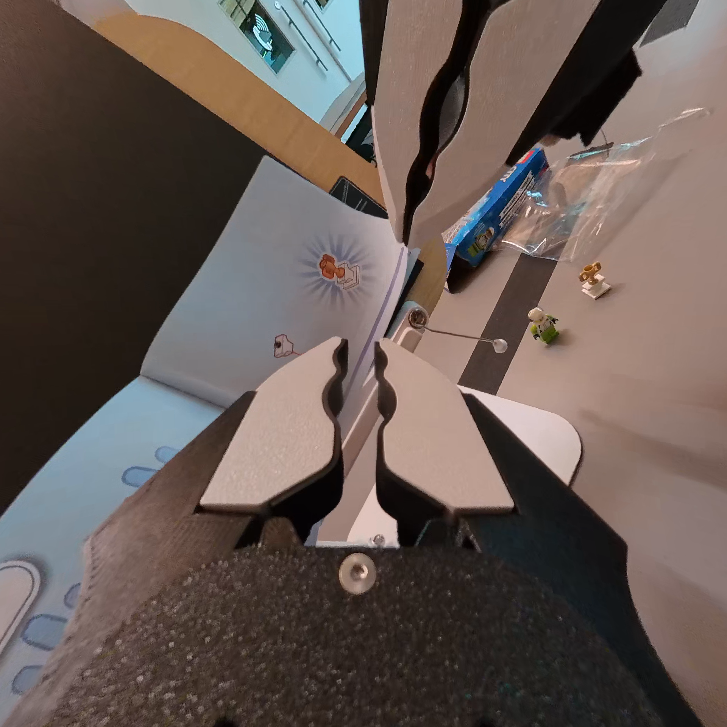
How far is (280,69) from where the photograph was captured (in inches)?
152.22

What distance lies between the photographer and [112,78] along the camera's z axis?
15.5 centimetres

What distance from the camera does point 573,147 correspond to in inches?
15.97

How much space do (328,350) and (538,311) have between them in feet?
0.777

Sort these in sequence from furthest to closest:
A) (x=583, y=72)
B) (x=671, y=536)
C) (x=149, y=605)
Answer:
(x=671, y=536) > (x=583, y=72) > (x=149, y=605)

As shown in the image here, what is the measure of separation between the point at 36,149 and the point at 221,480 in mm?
194

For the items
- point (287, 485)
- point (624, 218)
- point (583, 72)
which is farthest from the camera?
point (624, 218)

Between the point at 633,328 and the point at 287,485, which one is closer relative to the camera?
the point at 287,485

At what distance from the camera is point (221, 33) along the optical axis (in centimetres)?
346.5

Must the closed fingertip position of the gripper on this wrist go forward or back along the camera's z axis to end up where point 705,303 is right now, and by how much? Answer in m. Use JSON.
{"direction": "forward", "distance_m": 0.085}

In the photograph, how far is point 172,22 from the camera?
166 mm

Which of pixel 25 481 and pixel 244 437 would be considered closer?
pixel 244 437

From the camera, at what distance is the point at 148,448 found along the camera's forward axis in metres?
0.134

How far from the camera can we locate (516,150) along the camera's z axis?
10.5 centimetres

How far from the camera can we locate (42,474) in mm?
114

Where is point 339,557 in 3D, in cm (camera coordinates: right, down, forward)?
(-0.4, 3.2, 5.1)

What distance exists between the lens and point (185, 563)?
53 mm

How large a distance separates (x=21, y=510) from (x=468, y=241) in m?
0.434

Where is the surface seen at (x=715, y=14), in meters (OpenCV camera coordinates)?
(0.409, -0.405, 0.354)

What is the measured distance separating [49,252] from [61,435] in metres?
0.085

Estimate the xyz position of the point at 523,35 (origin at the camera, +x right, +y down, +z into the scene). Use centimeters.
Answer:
(4.7, -9.6, 8.9)

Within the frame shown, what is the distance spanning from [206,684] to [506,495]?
5.9cm

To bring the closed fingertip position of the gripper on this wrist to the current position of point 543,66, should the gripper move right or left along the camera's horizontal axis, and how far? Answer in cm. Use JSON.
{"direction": "right", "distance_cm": 5.5}

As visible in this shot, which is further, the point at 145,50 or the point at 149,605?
the point at 145,50

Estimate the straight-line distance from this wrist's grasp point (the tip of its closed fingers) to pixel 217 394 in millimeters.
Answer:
79

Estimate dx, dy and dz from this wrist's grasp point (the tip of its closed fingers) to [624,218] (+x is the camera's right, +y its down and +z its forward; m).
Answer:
(0.262, -0.135, 0.161)

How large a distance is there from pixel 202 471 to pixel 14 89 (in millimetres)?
215
